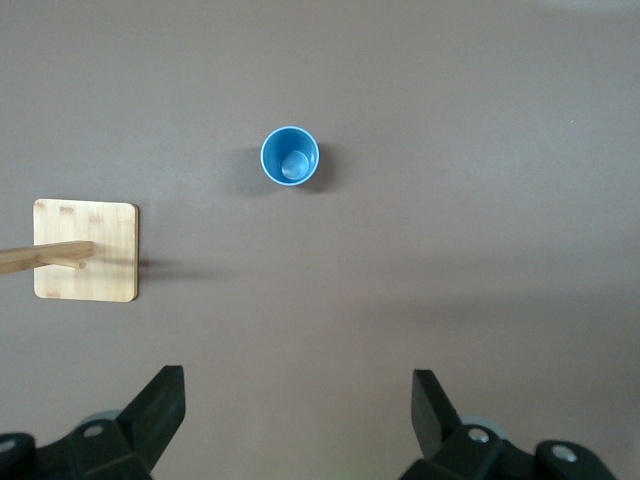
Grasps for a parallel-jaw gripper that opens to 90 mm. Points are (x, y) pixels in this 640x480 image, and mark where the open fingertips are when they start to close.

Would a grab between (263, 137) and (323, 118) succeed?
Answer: No

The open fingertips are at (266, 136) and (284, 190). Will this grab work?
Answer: Yes

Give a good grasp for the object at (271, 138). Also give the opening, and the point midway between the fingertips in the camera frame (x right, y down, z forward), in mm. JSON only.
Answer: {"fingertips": [[260, 167], [319, 145]], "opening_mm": 90, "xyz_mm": [-47, -125, 552]}

